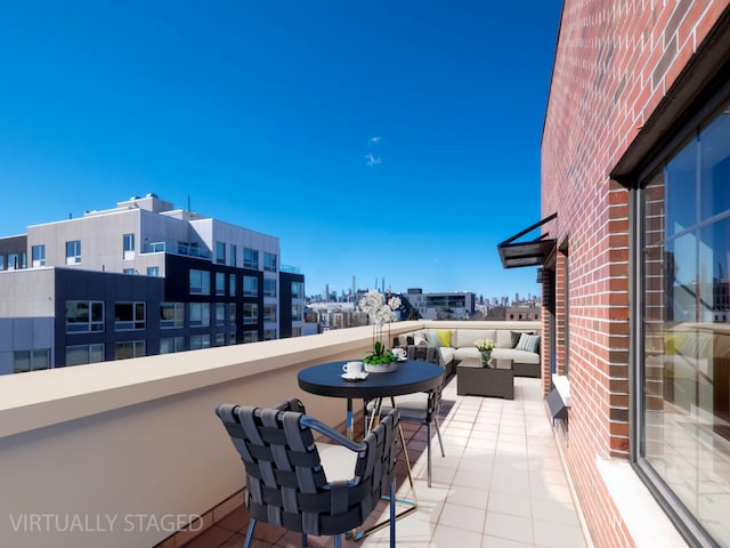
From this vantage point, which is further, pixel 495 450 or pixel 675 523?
pixel 495 450

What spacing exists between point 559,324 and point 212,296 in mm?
23814

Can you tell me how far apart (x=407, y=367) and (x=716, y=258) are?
90.1 inches

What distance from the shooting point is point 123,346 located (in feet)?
63.2

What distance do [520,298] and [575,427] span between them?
52.6m

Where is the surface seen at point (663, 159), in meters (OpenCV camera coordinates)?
(1.14, -0.44, 1.34)

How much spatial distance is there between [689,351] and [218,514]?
9.05 ft

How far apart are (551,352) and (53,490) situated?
17.1 feet

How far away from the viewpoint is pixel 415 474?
9.96 ft

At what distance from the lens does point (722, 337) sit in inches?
41.3

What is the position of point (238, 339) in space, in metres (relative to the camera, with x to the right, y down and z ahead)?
(-9.45, 4.92, 26.28)

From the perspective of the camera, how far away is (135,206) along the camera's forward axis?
26047 mm

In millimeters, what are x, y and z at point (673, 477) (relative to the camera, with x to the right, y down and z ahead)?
(1126, 743, 1279)

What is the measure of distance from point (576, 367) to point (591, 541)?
1.04 meters

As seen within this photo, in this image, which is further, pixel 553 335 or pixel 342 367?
pixel 553 335

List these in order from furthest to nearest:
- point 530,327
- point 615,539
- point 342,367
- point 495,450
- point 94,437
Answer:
point 530,327 → point 495,450 → point 342,367 → point 94,437 → point 615,539

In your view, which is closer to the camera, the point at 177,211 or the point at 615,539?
the point at 615,539

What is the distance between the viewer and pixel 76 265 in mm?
23828

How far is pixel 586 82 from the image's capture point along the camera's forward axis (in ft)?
7.36

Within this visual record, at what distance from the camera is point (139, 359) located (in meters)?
2.90

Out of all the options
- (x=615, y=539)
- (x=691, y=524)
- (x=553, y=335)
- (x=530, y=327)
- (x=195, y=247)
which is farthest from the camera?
(x=195, y=247)

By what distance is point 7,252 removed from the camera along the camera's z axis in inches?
991

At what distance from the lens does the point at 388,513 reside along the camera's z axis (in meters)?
2.44
